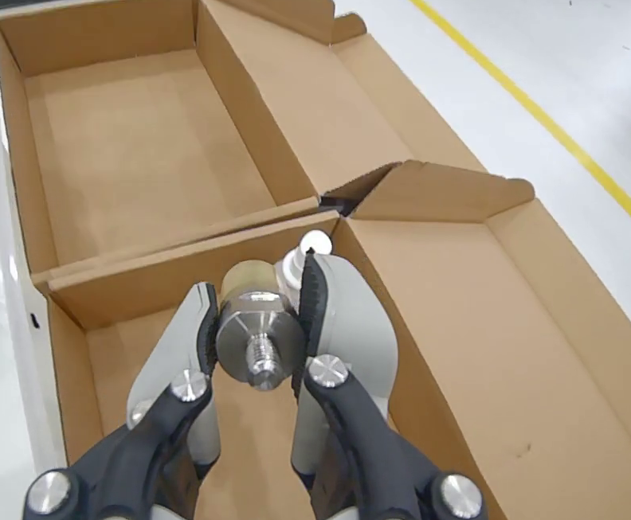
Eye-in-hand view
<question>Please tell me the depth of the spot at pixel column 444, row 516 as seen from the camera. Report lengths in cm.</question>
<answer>roughly 6.6 centimeters</answer>
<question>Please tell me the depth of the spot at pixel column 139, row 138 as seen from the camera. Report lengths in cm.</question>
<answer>roughly 38.4 centimeters</answer>
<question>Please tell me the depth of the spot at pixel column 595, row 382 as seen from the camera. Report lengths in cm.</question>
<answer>roughly 35.8 centimeters</answer>
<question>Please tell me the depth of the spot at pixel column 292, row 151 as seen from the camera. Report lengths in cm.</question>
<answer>roughly 32.4 centimeters</answer>
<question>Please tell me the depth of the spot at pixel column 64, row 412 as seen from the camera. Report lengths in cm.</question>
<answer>roughly 19.0 centimeters</answer>
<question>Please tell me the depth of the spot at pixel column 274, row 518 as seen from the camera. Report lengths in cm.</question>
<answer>roughly 24.3 centimeters</answer>
